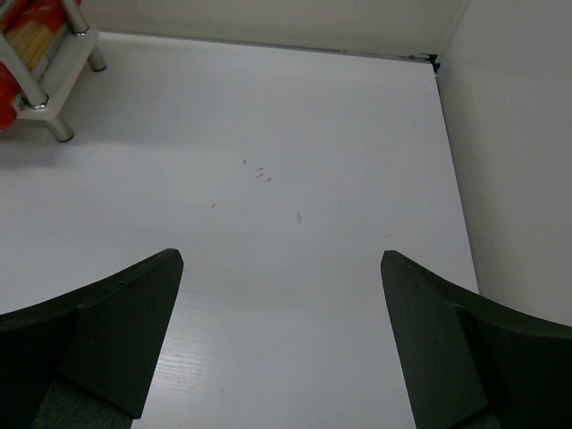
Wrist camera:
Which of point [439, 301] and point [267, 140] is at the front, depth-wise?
Point [439, 301]
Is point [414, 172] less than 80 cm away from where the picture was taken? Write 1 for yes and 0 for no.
1
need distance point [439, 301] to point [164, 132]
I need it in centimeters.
52.5 cm
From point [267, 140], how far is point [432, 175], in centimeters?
25.6 cm
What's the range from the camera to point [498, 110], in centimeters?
48.0 cm
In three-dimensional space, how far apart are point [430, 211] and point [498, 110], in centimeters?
16.6 cm
